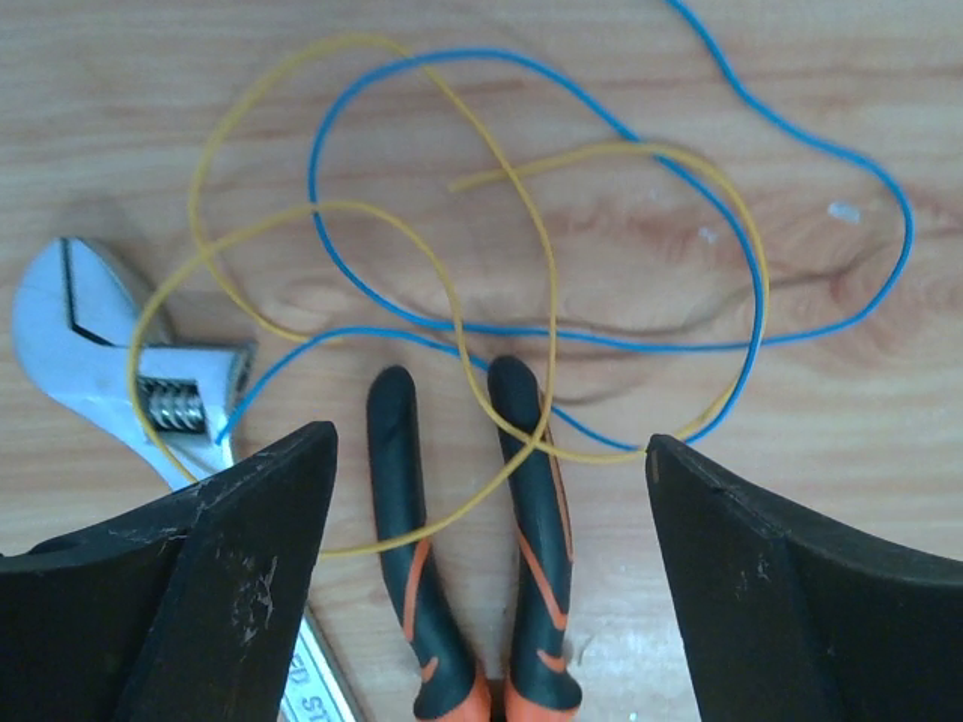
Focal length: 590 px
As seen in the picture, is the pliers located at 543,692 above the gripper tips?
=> no
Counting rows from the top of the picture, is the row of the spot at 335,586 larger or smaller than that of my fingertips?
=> larger
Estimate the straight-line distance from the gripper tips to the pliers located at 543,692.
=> ~3.8 in
